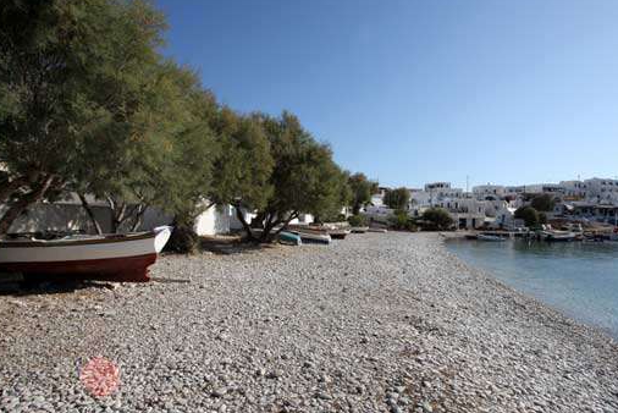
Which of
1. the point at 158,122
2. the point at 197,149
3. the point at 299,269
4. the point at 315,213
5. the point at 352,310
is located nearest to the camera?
the point at 158,122

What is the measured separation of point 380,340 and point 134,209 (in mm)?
15489

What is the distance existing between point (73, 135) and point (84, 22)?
6.06 feet

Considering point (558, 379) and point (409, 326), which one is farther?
point (409, 326)

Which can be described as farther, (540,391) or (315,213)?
(315,213)

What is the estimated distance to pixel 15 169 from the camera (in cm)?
732

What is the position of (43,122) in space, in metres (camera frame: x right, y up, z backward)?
(-4.24, 1.32, -6.41)

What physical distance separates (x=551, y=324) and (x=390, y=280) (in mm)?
6052

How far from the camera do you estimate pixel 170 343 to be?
6.50m

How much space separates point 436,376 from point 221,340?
12.6 feet

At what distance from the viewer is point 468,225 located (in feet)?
242

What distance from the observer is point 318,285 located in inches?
505

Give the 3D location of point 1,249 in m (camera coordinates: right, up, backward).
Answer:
(-7.38, -1.09, -9.54)

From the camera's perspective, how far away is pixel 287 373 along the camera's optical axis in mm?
5548

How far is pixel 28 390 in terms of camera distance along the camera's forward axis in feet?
15.5

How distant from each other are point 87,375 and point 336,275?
10.8 meters

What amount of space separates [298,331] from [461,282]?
11489 millimetres

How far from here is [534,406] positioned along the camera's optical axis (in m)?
5.09

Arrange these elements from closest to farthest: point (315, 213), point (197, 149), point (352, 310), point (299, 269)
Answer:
point (352, 310), point (197, 149), point (299, 269), point (315, 213)

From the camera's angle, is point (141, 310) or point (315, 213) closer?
point (141, 310)

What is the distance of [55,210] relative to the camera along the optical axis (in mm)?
18641

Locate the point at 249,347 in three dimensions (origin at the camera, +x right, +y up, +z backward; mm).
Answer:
(-1029, -2513, -6512)

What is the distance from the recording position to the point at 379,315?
9.32 metres
